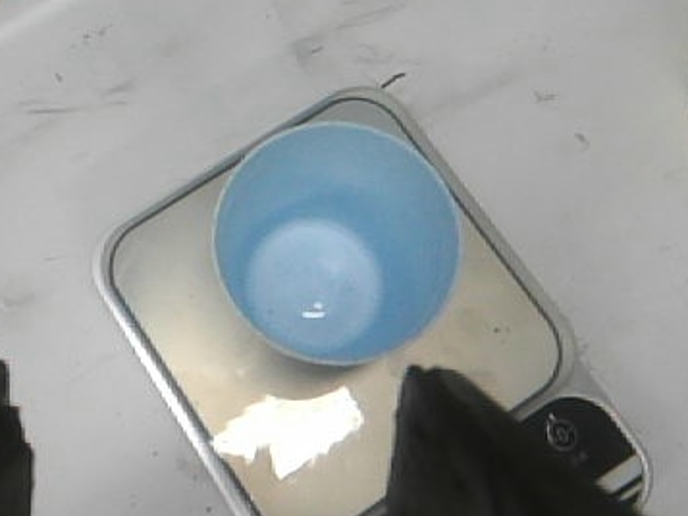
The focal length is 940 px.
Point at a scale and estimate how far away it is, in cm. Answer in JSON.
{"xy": [293, 436], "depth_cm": 34.7}
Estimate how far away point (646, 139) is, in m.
0.418
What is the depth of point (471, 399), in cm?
10.5
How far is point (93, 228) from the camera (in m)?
0.407
